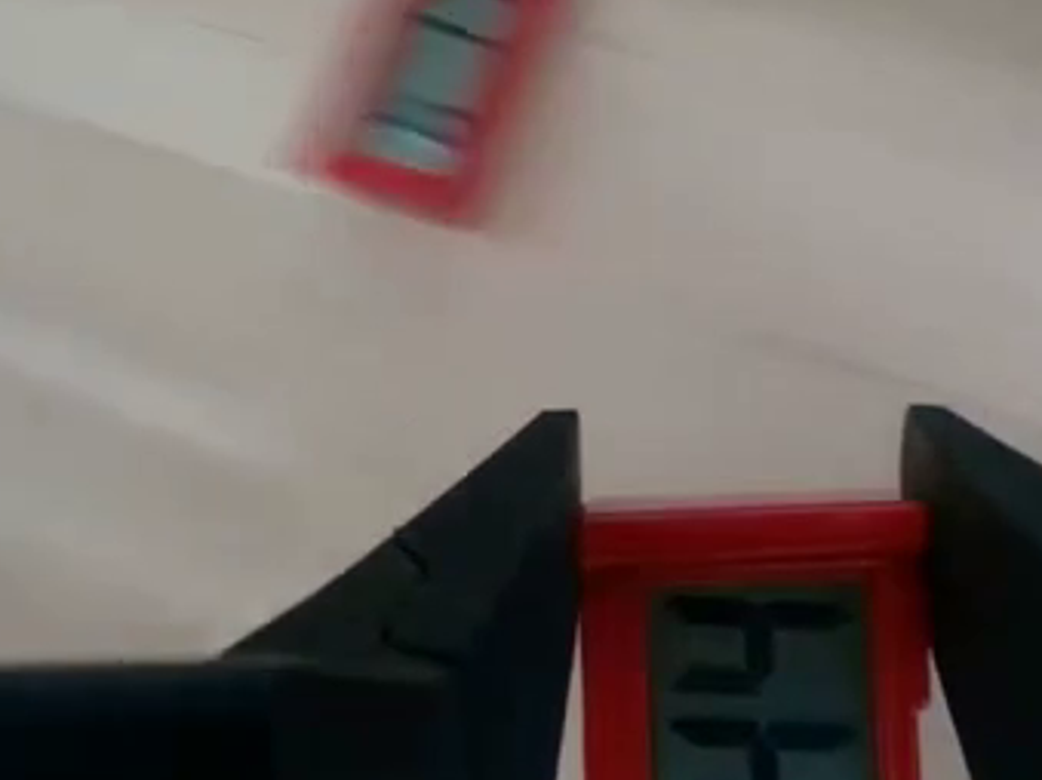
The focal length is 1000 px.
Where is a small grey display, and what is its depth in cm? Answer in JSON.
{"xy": [763, 747], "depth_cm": 9.4}
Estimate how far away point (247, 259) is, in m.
0.237
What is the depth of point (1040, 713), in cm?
7.4
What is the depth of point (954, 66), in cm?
21.5
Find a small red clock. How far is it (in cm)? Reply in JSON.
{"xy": [462, 29], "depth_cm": 24.0}
